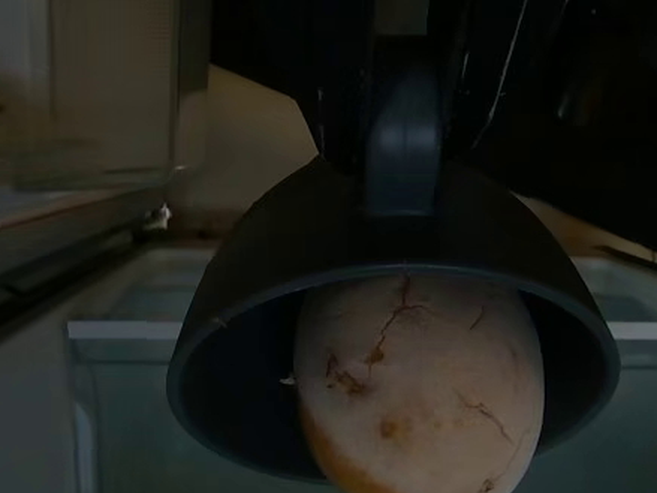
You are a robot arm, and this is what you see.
Question: Depth-wise, pixel <346, 53> or the potato at <418, 399>: which comes first?
Answer: Pixel <346, 53>.

Question: How far into the scene is pixel <386, 195>, counting from the camera? A rough figure will do.
Answer: Approximately 9cm.

Question: What distance separates the dark round bowl at <249, 286> from the camera? A rough figure will do.
Answer: Approximately 9cm.

Question: I need to know if pixel <573, 420> is closer than 30cm to the camera. (Y/N)
Answer: Y.

Question: At what distance from the camera does pixel <350, 444> appear? A rough figure will do.
Answer: Approximately 10cm.

Question: What's the range from the camera to pixel <421, 207>? A rough figure will do.
Answer: Approximately 9cm.

Question: Find the depth of pixel <443, 487>. A rough figure will do.
Answer: Approximately 10cm.

